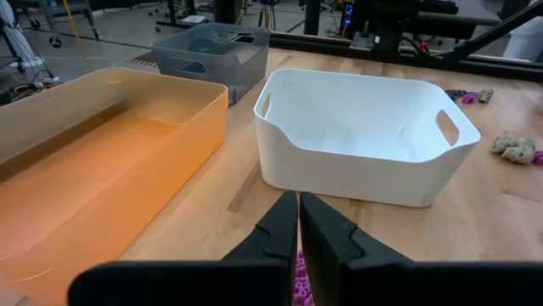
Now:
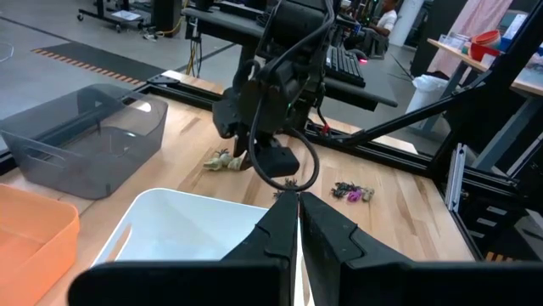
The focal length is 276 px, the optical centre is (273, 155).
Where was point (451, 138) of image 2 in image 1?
out of view
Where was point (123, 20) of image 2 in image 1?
[192, 24]
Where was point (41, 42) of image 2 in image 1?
[132, 53]
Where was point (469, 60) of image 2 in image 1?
out of view
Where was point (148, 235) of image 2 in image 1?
[280, 115]
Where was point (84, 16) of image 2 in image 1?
[160, 27]
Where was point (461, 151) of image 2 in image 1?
out of view
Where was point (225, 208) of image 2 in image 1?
[350, 82]
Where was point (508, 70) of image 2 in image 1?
out of view
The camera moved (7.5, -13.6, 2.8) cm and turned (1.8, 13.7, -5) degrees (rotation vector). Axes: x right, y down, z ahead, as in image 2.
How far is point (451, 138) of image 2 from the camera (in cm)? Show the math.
Same point in image 1: out of view, so can't triangulate
Estimated depth: about 60.4 cm
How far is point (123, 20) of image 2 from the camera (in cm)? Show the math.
Same point in image 1: (192, 24)
Lens distortion: small
Corrected for the turn = (192, 24) rotated by (-1.8, -13.7, 5) degrees = (128, 12)
Parallax in y = 12 - 20 = -8 px, too small to triangulate
Estimated depth: about 376.1 cm
